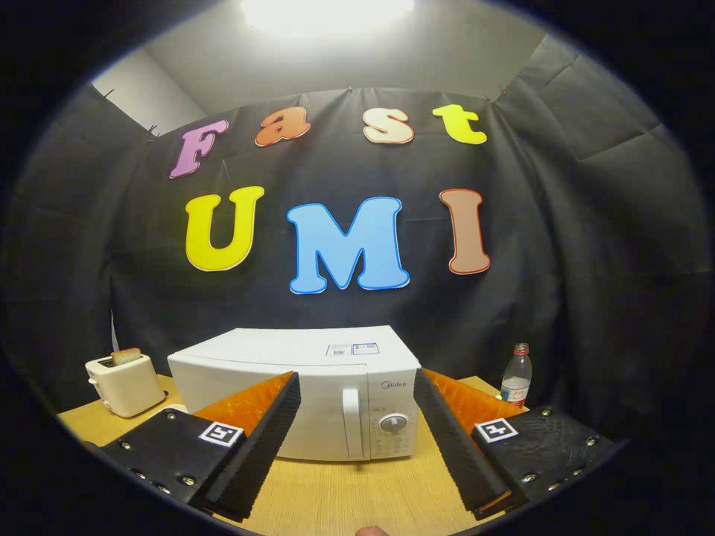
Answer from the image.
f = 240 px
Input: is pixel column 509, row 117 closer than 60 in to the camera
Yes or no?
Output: yes
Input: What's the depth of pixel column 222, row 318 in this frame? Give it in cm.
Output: 65.7 cm
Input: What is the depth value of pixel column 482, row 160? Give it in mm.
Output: 703 mm
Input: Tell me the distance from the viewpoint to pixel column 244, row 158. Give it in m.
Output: 0.741 m
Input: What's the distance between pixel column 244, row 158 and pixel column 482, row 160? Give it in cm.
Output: 85.0 cm
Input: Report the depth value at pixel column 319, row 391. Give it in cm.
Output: 27.1 cm
